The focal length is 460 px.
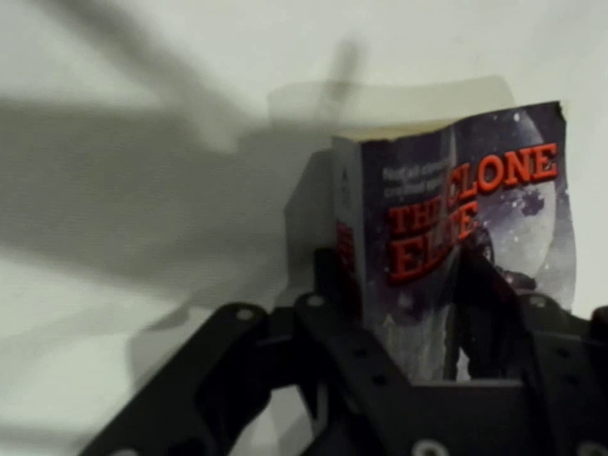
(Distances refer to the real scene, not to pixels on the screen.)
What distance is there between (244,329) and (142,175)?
0.056m

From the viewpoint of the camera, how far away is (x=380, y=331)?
0.137m

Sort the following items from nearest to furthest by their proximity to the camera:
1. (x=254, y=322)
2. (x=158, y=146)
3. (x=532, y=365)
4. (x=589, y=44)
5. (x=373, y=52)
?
(x=532, y=365) < (x=254, y=322) < (x=158, y=146) < (x=373, y=52) < (x=589, y=44)

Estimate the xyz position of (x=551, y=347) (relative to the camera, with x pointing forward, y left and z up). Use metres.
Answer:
(0.097, -0.052, -0.025)

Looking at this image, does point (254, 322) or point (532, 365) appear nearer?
point (532, 365)

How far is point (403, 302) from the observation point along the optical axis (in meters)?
0.137

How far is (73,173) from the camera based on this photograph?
12.7cm

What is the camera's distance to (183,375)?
0.096 metres

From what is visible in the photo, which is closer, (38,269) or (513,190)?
(38,269)

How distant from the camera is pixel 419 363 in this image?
0.477ft

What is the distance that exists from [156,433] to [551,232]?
14.1 centimetres

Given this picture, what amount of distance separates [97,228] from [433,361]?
109 mm

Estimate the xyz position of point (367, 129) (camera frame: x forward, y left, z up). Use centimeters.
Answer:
(15.9, -2.2, 3.4)

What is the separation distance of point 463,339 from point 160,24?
0.137 m

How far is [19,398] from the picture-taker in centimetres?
12.8

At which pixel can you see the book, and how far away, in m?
(509, 170), 0.150 m

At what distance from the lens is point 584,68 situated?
20.9cm

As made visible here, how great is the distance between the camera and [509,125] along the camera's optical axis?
0.478 ft
